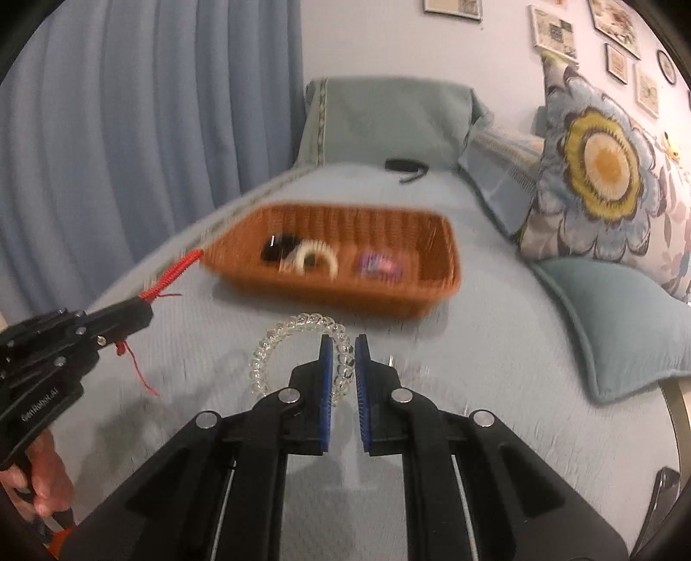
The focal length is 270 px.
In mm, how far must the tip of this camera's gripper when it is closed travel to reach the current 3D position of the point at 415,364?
127

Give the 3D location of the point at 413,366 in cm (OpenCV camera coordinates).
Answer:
(6.3, 7.9, 22.9)

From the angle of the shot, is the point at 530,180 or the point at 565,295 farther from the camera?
the point at 530,180

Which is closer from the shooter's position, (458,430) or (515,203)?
(458,430)

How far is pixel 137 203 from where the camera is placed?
18.88 inches

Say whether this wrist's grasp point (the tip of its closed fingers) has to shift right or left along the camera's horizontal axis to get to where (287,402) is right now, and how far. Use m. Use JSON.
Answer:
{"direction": "left", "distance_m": 0.019}

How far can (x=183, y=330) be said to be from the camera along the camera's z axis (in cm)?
26.8

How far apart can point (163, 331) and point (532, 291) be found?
513 millimetres

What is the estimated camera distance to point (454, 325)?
0.272m

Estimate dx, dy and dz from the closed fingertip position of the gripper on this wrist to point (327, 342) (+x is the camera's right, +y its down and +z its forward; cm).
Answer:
(-0.9, -1.0, -1.6)

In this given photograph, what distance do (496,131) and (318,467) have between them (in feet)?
3.548

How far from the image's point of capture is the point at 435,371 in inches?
8.80

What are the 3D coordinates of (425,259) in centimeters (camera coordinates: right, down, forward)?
(10.9, -2.9, 34.9)

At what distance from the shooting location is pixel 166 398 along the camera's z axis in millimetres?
195

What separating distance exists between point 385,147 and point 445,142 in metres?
0.273

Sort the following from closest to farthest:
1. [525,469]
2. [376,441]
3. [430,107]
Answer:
[525,469], [376,441], [430,107]

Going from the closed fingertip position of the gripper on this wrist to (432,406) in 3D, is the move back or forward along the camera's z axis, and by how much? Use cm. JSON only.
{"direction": "back", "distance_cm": 5.6}

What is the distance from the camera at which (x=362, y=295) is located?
0.815 feet

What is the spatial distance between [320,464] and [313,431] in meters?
0.128

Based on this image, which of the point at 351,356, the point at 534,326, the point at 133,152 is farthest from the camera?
the point at 133,152

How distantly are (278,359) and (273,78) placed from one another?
47.32 inches

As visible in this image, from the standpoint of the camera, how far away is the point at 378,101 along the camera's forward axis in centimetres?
99.7

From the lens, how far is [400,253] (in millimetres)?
371

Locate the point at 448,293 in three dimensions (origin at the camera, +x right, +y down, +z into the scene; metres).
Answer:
(0.090, 0.011, 0.217)

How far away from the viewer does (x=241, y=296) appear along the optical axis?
319mm

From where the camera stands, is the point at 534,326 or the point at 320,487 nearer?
the point at 320,487

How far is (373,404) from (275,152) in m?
1.196
